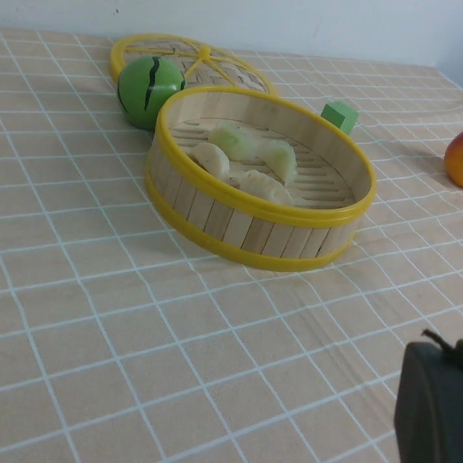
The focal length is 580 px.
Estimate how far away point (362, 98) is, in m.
0.977
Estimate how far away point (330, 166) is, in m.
0.631
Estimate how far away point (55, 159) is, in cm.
57.0
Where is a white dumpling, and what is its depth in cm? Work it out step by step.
Location: (207, 153)
Edges: (198, 144), (228, 174)
Span in the image = √((228 - 198)² + (174 - 144)²) = 42 px
Real span ≈ 4.4 cm
Depth = focal length · real span / span in the image = 580 · 4.4 / 42 = 60.8 cm
